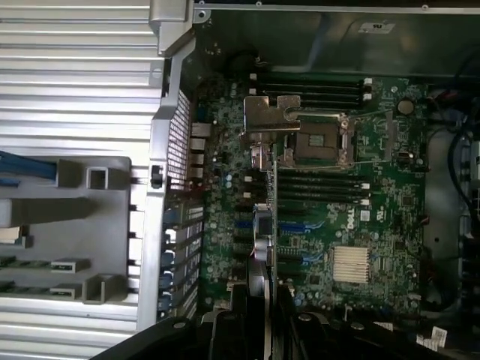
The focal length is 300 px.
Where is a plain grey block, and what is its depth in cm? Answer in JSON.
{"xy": [17, 211], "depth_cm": 29.2}
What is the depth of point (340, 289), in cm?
37.8
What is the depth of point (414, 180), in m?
0.378
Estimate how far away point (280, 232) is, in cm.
38.7
